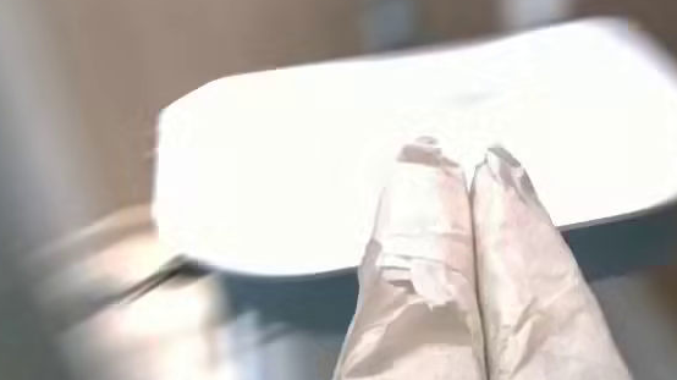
* **farther from viewpoint pixel [438, 106] vs pixel [313, 216]:** pixel [438, 106]
* **pixel [275, 236] depth from viewpoint:** 51 centimeters
* **pixel [275, 236]–pixel [438, 106] distance:** 23 centimeters
* **pixel [645, 232] camera depth:** 48 centimeters
* **camera-to-pixel [337, 240] distance:** 51 centimeters
* **pixel [313, 216] to pixel [337, 240] dist:** 3 centimeters
